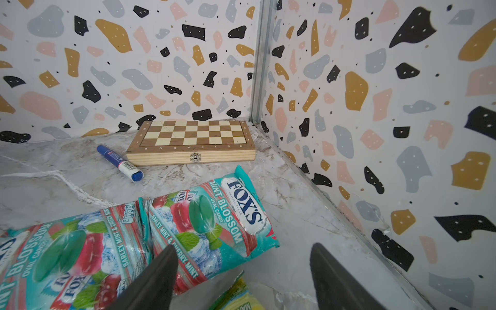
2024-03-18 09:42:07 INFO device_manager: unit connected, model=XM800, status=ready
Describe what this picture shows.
A wooden chessboard box, a blue and white pen-like object and colourful Fox's candy packets lie on a marbled surface in front of walls with a terrazzo-style pattern, with dark gripper fingers at the bottom edge.
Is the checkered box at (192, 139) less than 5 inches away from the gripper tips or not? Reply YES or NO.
NO.
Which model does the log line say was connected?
The log line gives the model as XM800.
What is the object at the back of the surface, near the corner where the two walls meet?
It is a folded wooden chessboard box with a metal clasp.
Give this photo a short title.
Candy packets and a chessboard box
